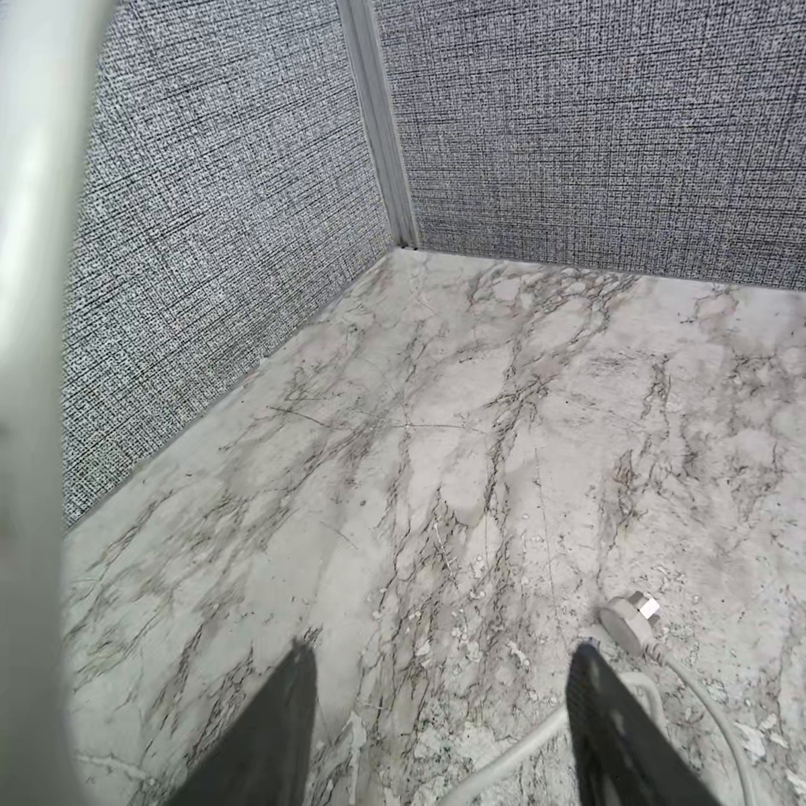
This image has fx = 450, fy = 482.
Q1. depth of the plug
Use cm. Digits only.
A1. 28.8

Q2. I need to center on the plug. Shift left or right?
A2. right

